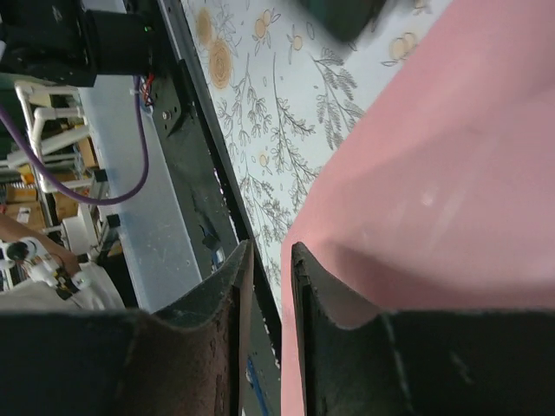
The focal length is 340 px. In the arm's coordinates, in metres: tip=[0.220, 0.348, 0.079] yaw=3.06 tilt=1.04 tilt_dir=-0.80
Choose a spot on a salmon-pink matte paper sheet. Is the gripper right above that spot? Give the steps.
Salmon-pink matte paper sheet: at (428, 212)
Going straight down, the gripper lands at: (364, 219)
Offset right in the image ≈ 0.036 m
Offset up in the image ≈ 0.012 m
Image right, in the arm's axes = (cos(yaw), sin(yaw)) = (cos(3.06), sin(3.06)) = (-0.997, 0.082)
Image up, in the arm's axes = (-sin(yaw), cos(yaw)) = (-0.082, -0.997)
Move = offset right · image right + offset up · image up = 0.036 · (-0.997, 0.082) + 0.012 · (-0.082, -0.997) = (-0.037, -0.009) m
Goal = tip + move = (0.220, 0.348) + (-0.037, -0.009) = (0.183, 0.339) m
Distance to move = √((-0.037)² + (-0.009)²) = 0.038 m
Lined up (within 0.02 m)? 0.038 ≥ 0.02, so no
